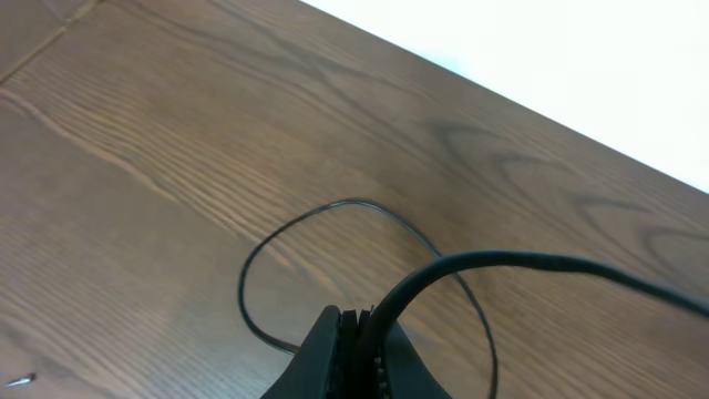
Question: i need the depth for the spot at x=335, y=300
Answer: That's 15.5 in.

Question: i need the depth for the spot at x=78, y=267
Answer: That's 15.2 in.

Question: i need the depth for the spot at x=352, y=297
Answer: That's 15.6 in.

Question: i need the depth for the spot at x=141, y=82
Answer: That's 18.8 in.

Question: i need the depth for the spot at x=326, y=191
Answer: That's 17.3 in.

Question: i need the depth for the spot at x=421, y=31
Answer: That's 19.3 in.

